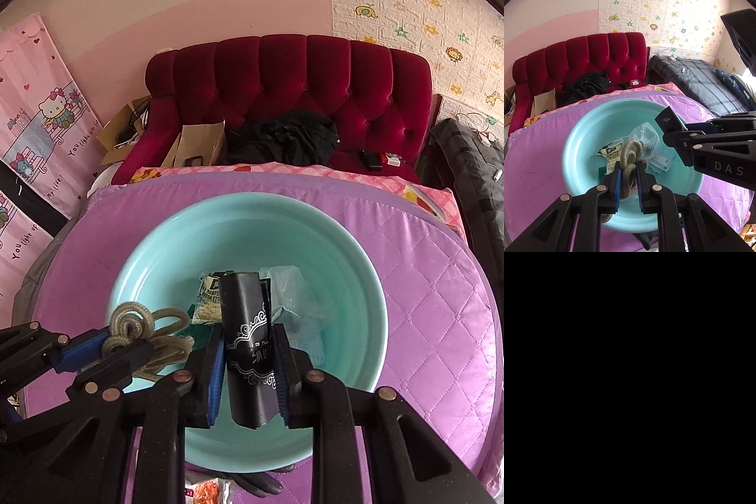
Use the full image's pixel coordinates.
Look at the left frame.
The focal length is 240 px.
Of the basin at pixel (350, 271) and the point at (241, 264), the camera is farther from the point at (241, 264).
A straight line from the basin at pixel (350, 271) to the purple quilted table at pixel (439, 279) would be 18 centimetres long.
From the viewpoint of this photo, the black pouch at pixel (247, 322) is 10 centimetres away.
The z-distance from the camera to the red sofa at pixel (292, 77) is 75 centimetres.
The range from the camera to the purple quilted table at pixel (439, 279) is 26 centimetres.
The point at (273, 65) is at a depth of 73 centimetres.
The camera's distance to the point at (111, 428) comes out to 5 centimetres.
The camera's distance to the point at (162, 413) comes out to 6 centimetres.
